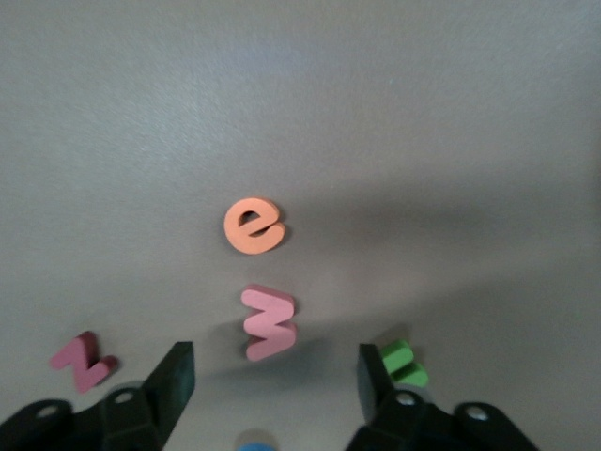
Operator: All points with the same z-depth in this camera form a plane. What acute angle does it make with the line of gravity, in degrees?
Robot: 81
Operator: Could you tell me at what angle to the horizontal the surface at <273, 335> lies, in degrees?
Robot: 5
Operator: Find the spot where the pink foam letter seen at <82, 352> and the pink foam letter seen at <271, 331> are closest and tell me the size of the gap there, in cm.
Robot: 7
